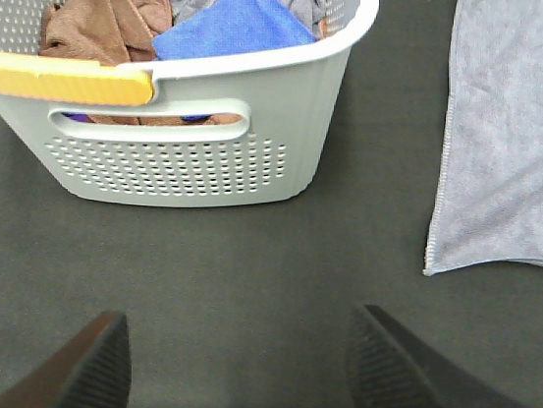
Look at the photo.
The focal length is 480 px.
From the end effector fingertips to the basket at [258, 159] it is 232 mm.
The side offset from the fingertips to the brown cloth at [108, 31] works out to 105 mm to the left.
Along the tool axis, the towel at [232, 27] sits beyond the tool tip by 344 mm.
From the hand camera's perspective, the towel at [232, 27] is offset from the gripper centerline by 74 mm up.
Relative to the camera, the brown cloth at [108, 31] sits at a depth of 427 mm.
